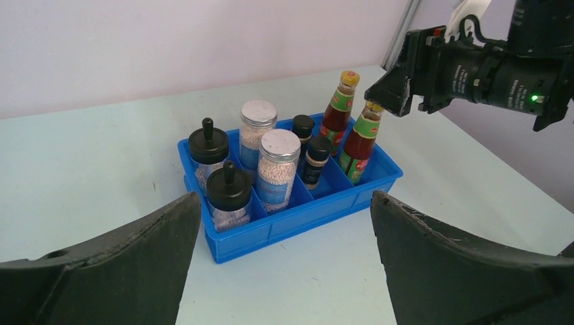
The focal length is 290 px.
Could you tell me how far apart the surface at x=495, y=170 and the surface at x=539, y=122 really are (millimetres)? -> Approx. 489 mm.
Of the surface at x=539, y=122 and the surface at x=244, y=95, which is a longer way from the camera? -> The surface at x=244, y=95.
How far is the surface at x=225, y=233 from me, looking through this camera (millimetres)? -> Approx. 382 mm.
